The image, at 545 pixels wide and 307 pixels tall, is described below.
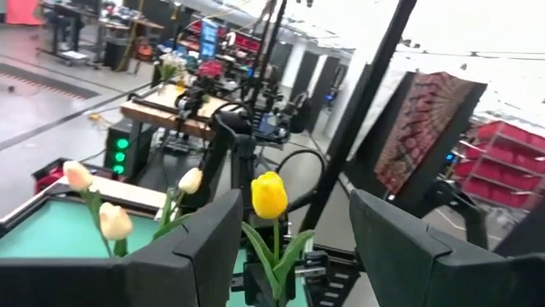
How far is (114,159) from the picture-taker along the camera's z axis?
2.19 metres

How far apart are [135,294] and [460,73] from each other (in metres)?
3.20

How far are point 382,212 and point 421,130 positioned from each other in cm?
304.9

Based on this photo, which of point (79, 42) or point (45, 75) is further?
point (79, 42)

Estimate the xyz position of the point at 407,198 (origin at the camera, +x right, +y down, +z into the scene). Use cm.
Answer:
(136.4, 43.4, 281.0)

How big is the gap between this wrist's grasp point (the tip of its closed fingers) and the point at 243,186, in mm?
426

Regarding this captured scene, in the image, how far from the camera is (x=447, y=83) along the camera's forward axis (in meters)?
2.60

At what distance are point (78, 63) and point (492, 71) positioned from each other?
22.636 ft

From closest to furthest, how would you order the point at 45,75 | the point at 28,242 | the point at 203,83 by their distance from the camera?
1. the point at 28,242
2. the point at 203,83
3. the point at 45,75

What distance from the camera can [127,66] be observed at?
5398 mm

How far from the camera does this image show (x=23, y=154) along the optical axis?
2.28m

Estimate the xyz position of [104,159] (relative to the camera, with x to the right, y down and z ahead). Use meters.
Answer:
(-1.374, 0.033, 2.216)

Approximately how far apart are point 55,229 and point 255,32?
5186 millimetres

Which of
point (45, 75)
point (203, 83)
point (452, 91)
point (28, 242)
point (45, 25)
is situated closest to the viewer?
point (28, 242)

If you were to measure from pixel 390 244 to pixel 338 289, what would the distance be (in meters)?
0.96

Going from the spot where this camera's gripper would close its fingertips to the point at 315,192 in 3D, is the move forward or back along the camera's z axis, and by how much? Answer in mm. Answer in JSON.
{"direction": "forward", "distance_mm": 693}

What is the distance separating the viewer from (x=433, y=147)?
103.38 inches

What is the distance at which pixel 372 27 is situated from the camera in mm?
4876

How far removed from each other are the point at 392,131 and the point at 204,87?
7.529 feet

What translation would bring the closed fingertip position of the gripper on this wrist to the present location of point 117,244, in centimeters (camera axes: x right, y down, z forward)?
(-23.1, 10.5, 27.6)

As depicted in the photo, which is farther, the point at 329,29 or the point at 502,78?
the point at 329,29

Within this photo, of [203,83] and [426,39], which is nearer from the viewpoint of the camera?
[203,83]

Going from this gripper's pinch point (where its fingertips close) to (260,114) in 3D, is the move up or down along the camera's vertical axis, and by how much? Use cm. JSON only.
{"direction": "up", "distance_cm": 36.6}

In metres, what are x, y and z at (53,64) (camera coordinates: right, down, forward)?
(-3.671, -1.517, 4.533)

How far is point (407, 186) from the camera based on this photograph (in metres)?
2.83

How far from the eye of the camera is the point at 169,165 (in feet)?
8.32

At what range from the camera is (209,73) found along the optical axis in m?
2.08
